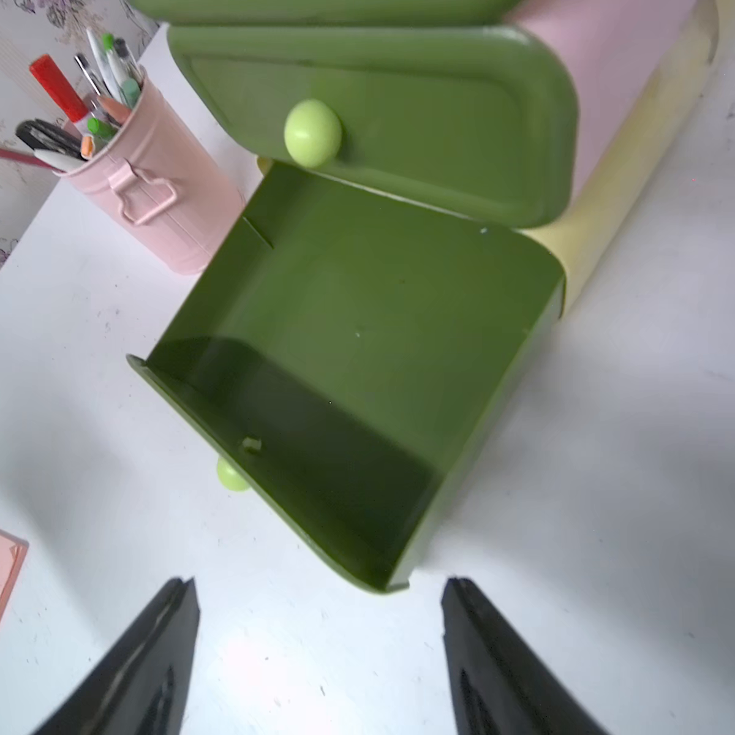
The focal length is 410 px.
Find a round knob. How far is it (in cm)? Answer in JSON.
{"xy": [312, 120], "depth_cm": 16.4}
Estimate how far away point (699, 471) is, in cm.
16.7
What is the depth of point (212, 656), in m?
0.230
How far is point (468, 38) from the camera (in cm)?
10.5
